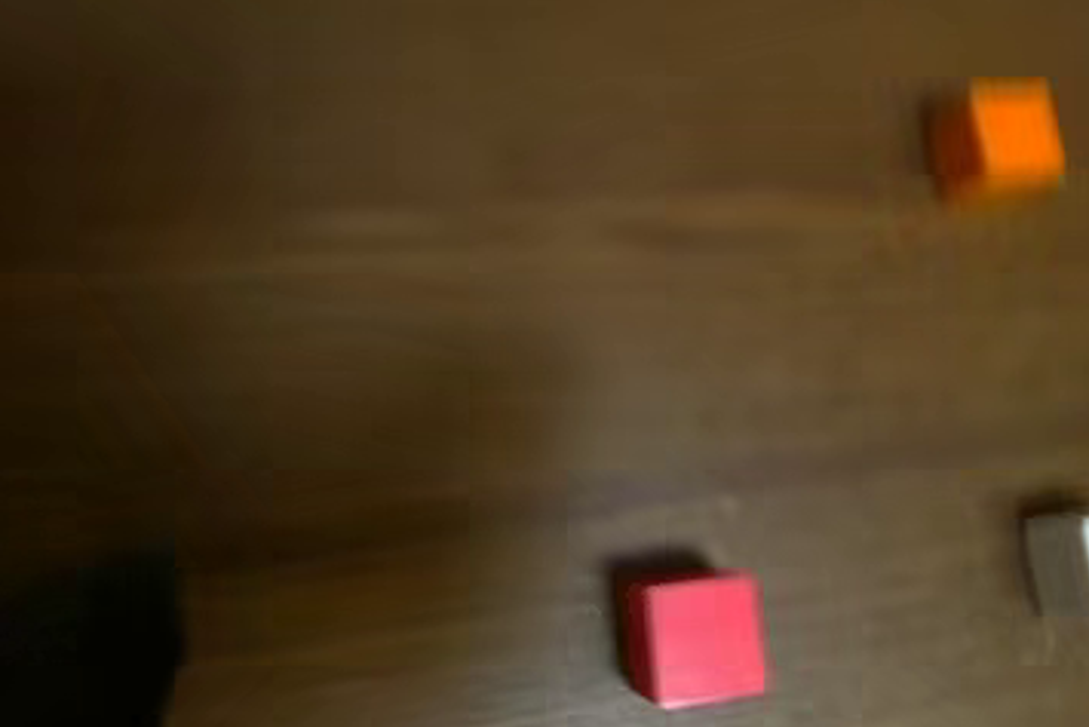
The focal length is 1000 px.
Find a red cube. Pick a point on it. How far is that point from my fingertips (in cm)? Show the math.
Where the fingertips would meet: at (646, 606), depth ~ 9.6 cm
Red cube: at (697, 664), depth ~ 23.2 cm
Forward = object depth - fingertip depth = 23.2 - 9.6 = 13.6 cm
Right of the fingertips ~ 1.2 cm
Down from the fingertips ~ 6.4 cm
Total distance = sqrt(forward**2 + right**2 + down**2) = sqrt(13.6**2 + 1.2**2 + 6.4**2) = 15.1 cm
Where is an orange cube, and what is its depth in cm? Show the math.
Position in the image: (995, 130)
Opposite edges: (930, 146), (1058, 131)
Span in pixels = sqrt((1058 - 930)**2 + (146 - 131)**2) = 129 px
True span ~ 3.7 cm
Distance from the camera = focal length * true span / span in pixels = 1000 * 3.7 / 129 = 28.7 cm
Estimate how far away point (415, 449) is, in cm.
24.9
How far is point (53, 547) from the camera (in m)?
0.223
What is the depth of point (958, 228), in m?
0.307
